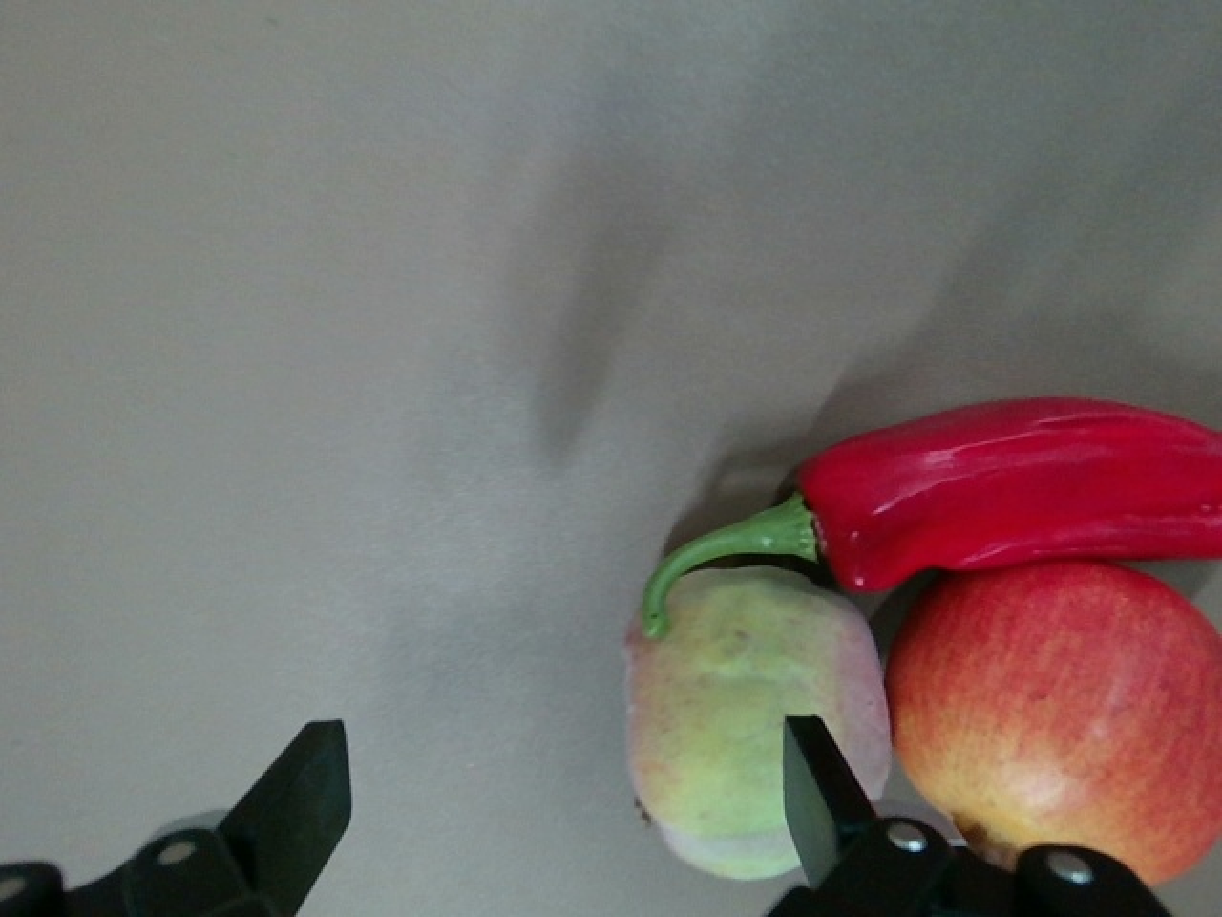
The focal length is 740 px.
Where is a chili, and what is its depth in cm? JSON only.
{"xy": [982, 486], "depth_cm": 16.8}
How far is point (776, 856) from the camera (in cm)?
16.9
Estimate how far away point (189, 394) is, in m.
0.213
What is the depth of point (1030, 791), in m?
0.161
